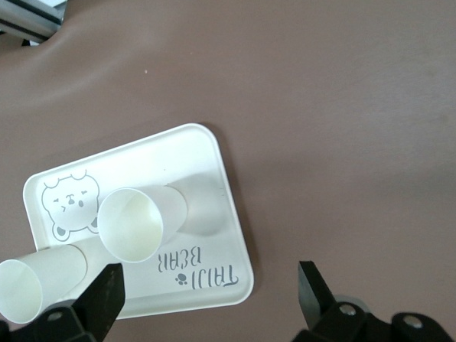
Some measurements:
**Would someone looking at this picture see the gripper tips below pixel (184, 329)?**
No.

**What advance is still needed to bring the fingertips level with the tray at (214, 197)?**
Close to 0.194 m.

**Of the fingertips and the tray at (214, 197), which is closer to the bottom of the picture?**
The fingertips are nearer the bottom of the picture than the tray at (214, 197).

